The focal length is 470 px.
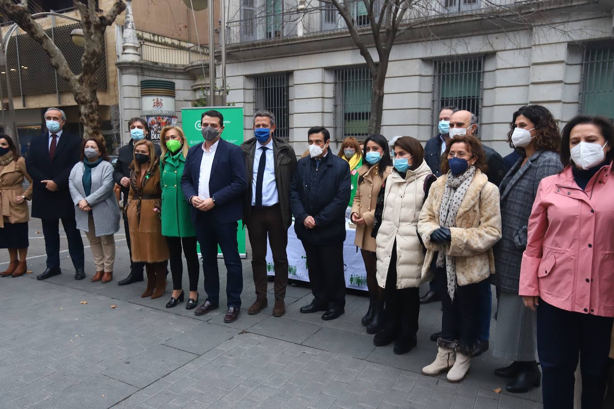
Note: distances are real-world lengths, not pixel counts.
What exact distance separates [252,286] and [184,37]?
61.8 ft

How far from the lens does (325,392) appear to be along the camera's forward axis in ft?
11.8

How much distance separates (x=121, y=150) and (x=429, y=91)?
33.0ft

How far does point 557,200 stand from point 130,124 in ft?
17.8

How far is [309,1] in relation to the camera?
14.4 meters

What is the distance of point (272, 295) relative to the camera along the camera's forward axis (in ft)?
19.8

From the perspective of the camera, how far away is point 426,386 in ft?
12.1

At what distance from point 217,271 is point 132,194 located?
4.86ft

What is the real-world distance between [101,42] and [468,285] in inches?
423

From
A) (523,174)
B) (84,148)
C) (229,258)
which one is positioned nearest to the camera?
(523,174)

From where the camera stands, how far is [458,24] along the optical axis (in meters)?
12.7

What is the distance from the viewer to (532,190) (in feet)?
11.2

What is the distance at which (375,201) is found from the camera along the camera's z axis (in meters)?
4.76

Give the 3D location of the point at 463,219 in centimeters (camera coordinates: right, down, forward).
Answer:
(119, 11, 356)

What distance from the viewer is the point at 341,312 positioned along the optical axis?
17.2ft

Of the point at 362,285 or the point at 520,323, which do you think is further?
the point at 362,285

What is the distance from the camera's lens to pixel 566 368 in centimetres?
281

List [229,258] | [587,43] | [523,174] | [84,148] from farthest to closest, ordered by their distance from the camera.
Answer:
1. [587,43]
2. [84,148]
3. [229,258]
4. [523,174]

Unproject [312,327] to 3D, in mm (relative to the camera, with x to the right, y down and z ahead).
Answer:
(54, 1290, 4930)

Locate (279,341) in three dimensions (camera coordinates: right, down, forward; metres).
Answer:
(-0.27, 1.33, 4.57)

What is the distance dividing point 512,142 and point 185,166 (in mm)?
3323

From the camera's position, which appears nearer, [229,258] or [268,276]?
[229,258]

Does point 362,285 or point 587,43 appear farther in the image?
point 587,43
